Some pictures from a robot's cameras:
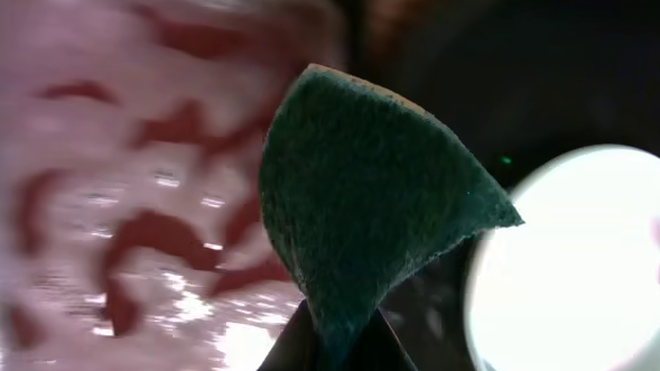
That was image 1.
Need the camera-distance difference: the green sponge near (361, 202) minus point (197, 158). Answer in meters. -0.107 metres
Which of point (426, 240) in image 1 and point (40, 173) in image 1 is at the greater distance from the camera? point (40, 173) in image 1
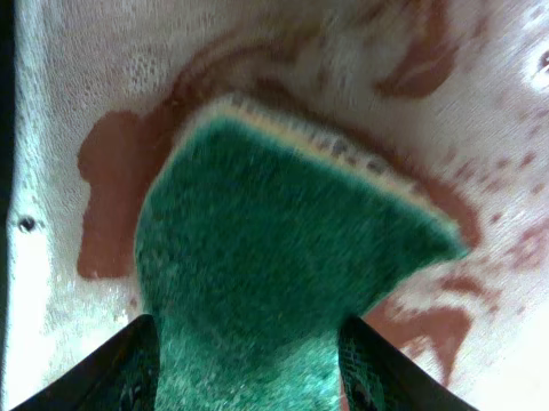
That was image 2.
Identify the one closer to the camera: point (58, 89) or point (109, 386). point (109, 386)
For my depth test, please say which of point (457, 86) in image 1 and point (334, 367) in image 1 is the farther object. point (457, 86) in image 1
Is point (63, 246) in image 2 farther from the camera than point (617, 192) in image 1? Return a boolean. false
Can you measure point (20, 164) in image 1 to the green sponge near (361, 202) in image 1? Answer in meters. 0.175 metres
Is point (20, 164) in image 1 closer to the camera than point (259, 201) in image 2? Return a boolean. false
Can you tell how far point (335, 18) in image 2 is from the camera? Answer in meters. 0.090 metres
